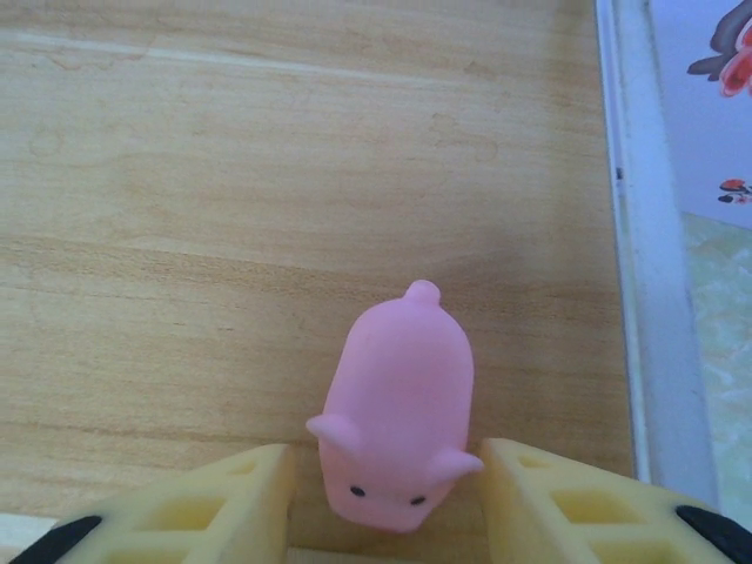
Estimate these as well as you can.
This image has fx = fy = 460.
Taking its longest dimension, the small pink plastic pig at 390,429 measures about 4.3 cm.
